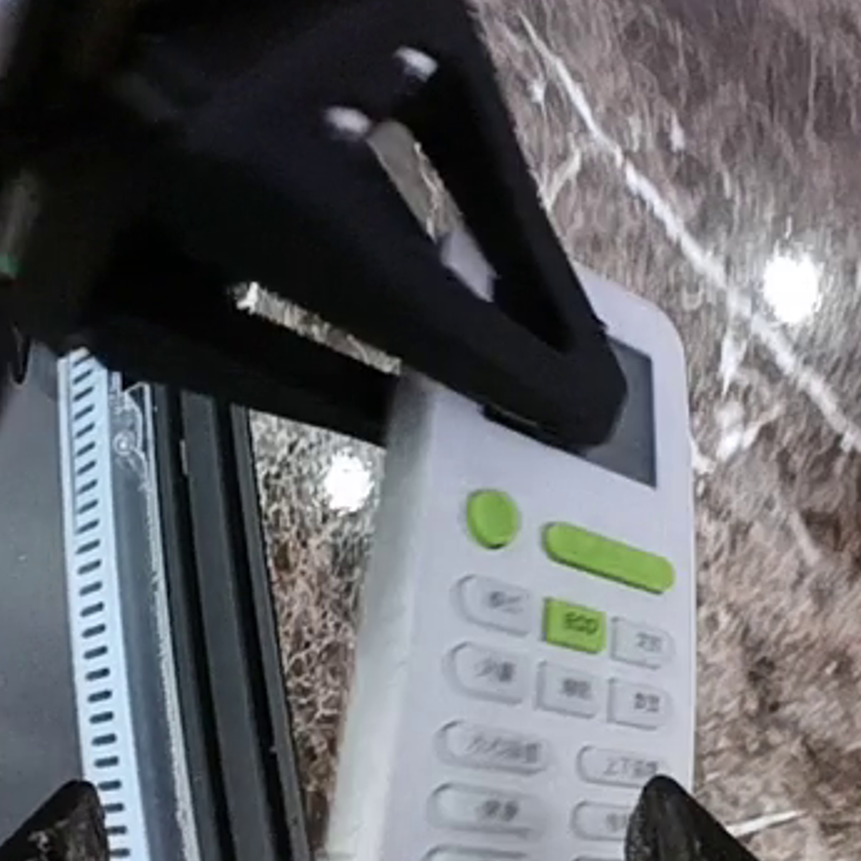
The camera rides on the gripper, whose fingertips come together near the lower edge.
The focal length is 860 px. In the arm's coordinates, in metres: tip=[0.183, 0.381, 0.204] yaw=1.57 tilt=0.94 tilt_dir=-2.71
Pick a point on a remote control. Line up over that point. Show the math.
Remote control: pixel (525, 692)
Spot straight below the gripper: (377, 825)
Offset right in the picture ≈ 0.013 m
Offset up in the picture ≈ 0.017 m
Picture right, in the arm's axes = (cos(yaw), sin(yaw)) = (cos(1.57), sin(1.57)) = (0.001, 1.000)
Picture up, in the arm's axes = (-sin(yaw), cos(yaw)) = (-1.000, 0.001)
Move = offset right × picture right + offset up × picture up = 0.013 × (0.001, 1.000) + 0.017 × (-1.000, 0.001) = (-0.017, 0.013) m
New position = tip + move = (0.183, 0.381) + (-0.017, 0.013) = (0.166, 0.394) m
Length of the move = √((-0.017)² + 0.013²) = 0.021 m
Already lined up (within 0.02 m)? 0.021 ≥ 0.02, so no
